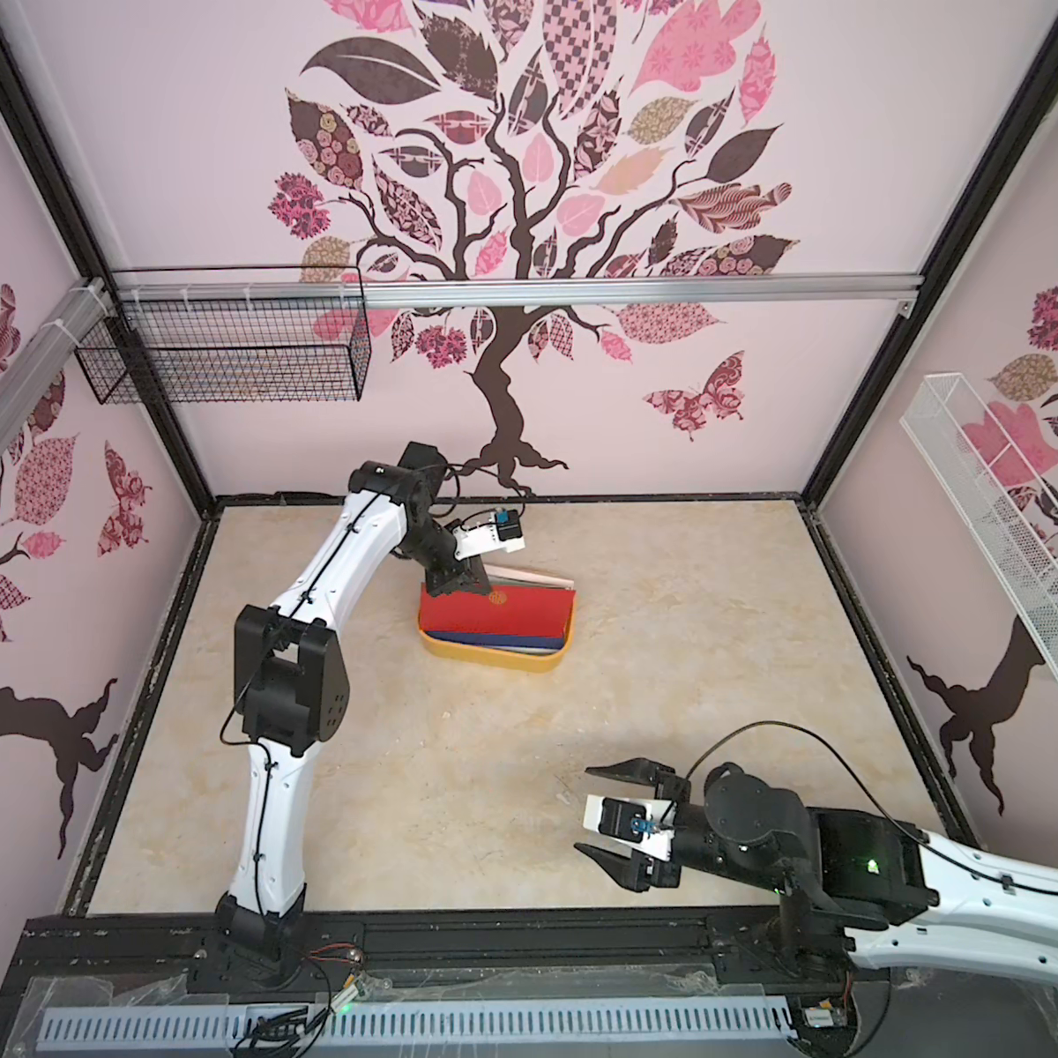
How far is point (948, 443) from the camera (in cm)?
91.7
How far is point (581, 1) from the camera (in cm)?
71.9
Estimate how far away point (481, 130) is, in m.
0.818
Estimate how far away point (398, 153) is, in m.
0.838
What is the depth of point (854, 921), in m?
0.507
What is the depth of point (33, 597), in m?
0.802
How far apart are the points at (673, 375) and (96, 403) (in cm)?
88.4
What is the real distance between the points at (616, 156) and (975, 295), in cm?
54.7
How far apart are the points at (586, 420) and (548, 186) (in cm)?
40.5
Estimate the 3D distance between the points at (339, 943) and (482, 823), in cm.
22.1
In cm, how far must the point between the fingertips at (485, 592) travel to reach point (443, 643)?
11.7
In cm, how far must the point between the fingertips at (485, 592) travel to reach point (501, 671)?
15.3
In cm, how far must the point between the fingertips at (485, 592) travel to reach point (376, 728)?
26.4
